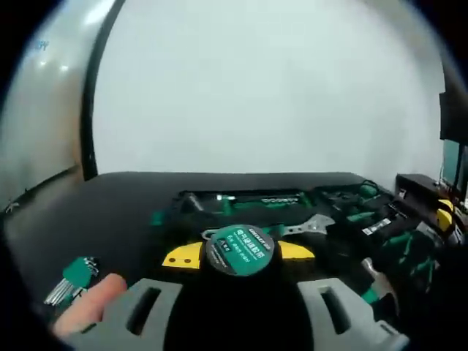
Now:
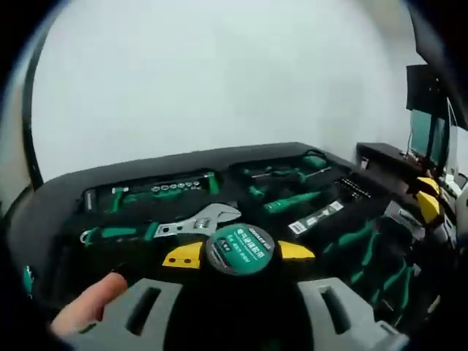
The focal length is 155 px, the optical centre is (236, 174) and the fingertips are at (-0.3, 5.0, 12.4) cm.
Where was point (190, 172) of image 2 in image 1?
[284, 190]
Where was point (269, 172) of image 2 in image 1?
[340, 196]
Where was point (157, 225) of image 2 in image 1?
[283, 227]
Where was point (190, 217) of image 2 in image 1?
[303, 222]
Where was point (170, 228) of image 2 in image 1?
[293, 229]
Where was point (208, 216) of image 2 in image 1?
[316, 222]
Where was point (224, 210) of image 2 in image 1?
[325, 218]
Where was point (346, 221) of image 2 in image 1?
[393, 230]
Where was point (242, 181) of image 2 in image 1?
[326, 201]
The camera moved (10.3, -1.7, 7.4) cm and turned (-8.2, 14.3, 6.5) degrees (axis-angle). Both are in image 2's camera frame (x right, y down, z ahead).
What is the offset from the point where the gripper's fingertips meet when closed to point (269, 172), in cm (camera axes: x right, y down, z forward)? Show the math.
Match in image 1: (340, 196)
Lens distortion: too large to triangulate
Depth by eye ≈ 28.8 cm
Right of the camera = (x - centre x) × depth / focal length = (269 - 236) × 28.8 / 155 = 6.1 cm
Down from the camera = (y - centre y) × depth / focal length = (172 - 174) × 28.8 / 155 = -0.4 cm
From the fingertips = (right, down, depth) - fingertips = (6.1, -0.4, 28.8) - (-0.3, 5.0, 12.4) = (6.4, -5.4, 16.4) cm
If I closed now, would that point be between the fingertips? no
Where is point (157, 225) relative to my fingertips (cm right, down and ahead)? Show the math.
Match in image 1: (283, 227)
Lens distortion: too large to triangulate
Depth by eye ≈ 14.5 cm
Right of the camera ≈ -8.6 cm
Down from the camera ≈ 5.5 cm
From the fingertips = (right, down, depth) - fingertips = (-8.6, 5.5, 14.5) - (-0.3, 5.0, 12.4) = (-8.3, 0.5, 2.1) cm
If I closed now, would that point be between the fingertips? no
